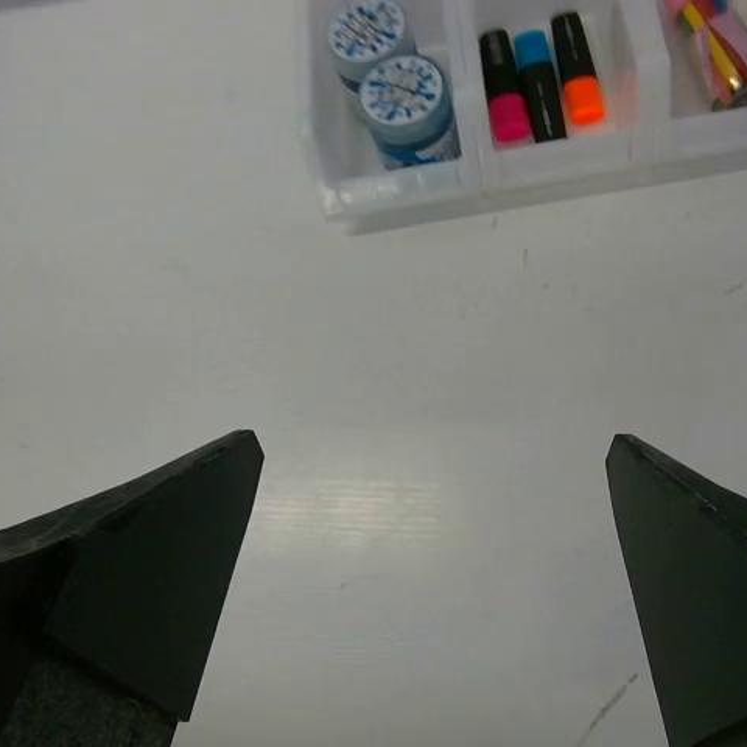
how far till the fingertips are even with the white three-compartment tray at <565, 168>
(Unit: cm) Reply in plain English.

The forward distance from the fingertips along the gripper's pointing direction to the white three-compartment tray at <565, 168> is 31.4 cm.

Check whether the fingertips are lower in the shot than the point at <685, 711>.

No.

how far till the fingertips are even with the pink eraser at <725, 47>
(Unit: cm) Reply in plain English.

The forward distance from the fingertips along the gripper's pointing direction to the pink eraser at <725, 47> is 36.6 cm.

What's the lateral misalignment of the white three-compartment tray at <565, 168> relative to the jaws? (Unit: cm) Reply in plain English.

The lateral move that lines the hand up with the white three-compartment tray at <565, 168> is 8.4 cm right.

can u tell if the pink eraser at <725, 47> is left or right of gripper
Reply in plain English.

Horizontally, the pink eraser at <725, 47> is offset from the gripper to the right.

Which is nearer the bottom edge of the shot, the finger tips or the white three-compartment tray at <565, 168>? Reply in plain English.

The finger tips are closer to the bottom edge than the white three-compartment tray at <565, 168>.

